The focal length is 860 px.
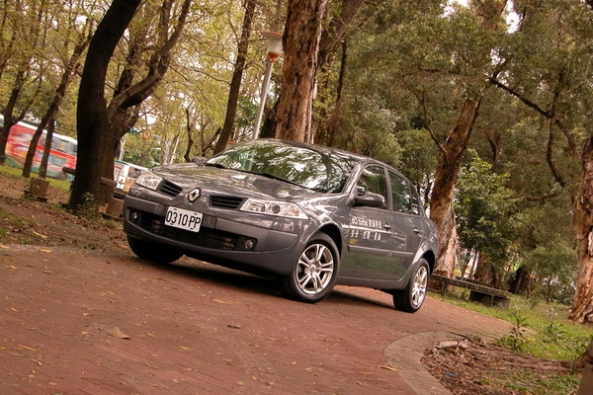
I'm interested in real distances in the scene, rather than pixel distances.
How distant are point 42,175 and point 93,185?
26.2m

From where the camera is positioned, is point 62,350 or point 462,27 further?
point 462,27

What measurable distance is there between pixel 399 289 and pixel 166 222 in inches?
142

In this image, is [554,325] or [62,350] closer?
[62,350]

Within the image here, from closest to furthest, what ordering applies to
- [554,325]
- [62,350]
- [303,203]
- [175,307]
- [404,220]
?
[62,350] < [175,307] < [303,203] < [404,220] < [554,325]

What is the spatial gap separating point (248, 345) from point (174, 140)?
194 ft

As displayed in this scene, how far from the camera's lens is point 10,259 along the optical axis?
719cm

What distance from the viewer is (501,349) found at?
29.9ft

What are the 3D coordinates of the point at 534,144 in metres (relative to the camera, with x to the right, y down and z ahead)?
(10.93, -2.43, 39.69)

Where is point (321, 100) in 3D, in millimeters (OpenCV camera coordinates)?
(816, -3151, 27938)

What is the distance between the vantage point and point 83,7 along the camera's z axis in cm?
2559

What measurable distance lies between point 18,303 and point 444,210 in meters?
22.3

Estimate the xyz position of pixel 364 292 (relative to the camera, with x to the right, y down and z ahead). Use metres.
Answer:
(1.06, 1.50, 13.54)

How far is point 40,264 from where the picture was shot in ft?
24.0

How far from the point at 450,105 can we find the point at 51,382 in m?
25.0

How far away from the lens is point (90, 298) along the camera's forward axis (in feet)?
20.1

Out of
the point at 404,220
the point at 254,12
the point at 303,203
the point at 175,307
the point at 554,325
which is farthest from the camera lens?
the point at 254,12

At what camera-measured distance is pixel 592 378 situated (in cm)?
482

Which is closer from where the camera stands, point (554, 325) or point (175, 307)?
point (175, 307)

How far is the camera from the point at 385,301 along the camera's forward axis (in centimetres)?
1272

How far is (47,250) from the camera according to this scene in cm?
840

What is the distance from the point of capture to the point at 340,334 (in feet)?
24.4

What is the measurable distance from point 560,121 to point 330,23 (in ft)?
31.6
